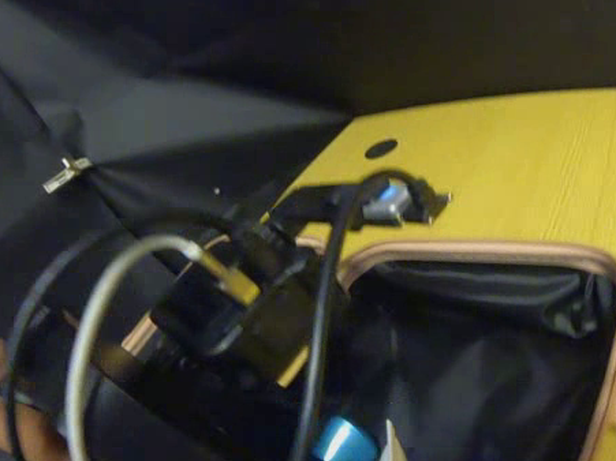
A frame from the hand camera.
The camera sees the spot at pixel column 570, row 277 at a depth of 22.5 centimeters.
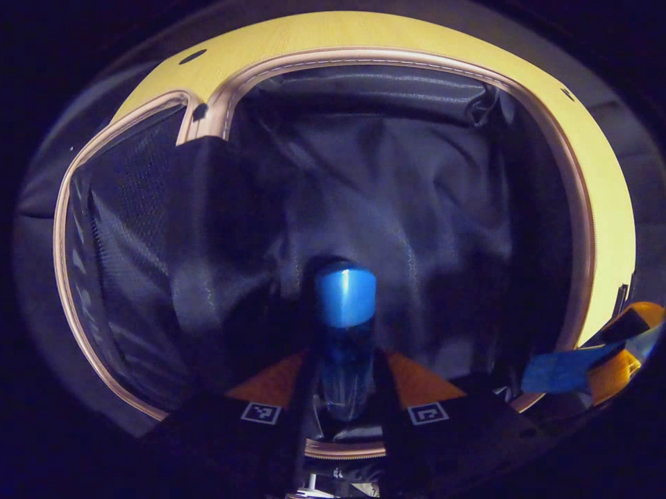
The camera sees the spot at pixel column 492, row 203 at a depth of 14.8 centimeters.
